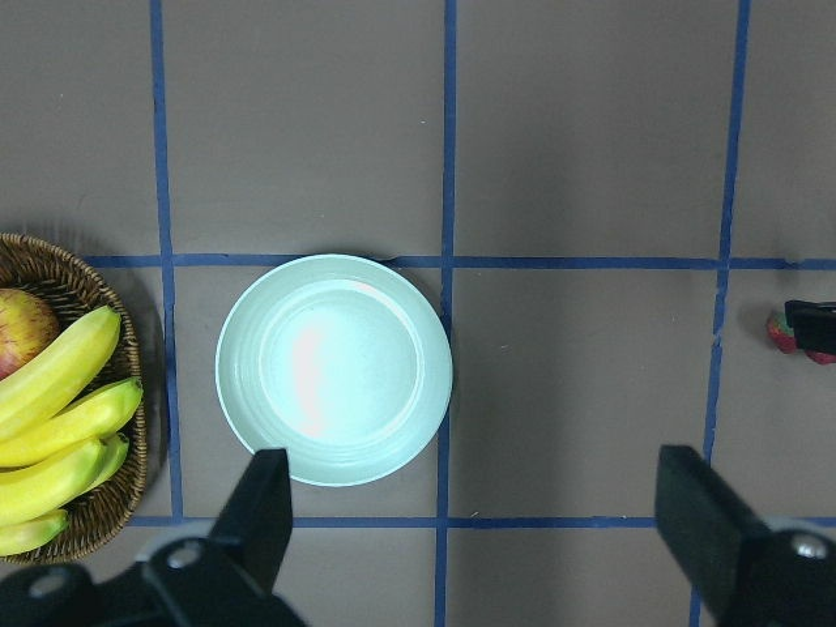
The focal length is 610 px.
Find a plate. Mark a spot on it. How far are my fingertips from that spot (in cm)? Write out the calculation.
Where the fingertips would meet: pixel (472, 459), depth ~ 15.9 cm
Plate: pixel (335, 362), depth ~ 52.5 cm
Forward = object depth - fingertip depth = 52.5 - 15.9 = 36.6 cm
Right of the fingertips ~ -9.2 cm
Down from the fingertips ~ 0.5 cm
Straight-line distance = sqrt(forward**2 + right**2 + down**2) = sqrt(36.6**2 + (-9.2)**2 + 0.5**2) = 37.7 cm
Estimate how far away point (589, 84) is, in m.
0.504
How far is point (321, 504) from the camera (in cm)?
54.8
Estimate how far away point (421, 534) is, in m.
0.553
